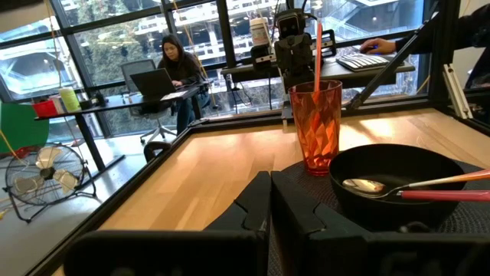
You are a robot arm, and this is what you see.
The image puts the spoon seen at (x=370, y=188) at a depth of 345 mm.
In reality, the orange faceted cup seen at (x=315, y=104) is 71 mm wide.
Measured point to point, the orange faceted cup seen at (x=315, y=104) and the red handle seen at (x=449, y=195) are 207 mm apart.
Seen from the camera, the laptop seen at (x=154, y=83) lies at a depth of 2235 mm.
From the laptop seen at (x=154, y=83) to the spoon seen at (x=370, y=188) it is 2221 mm.
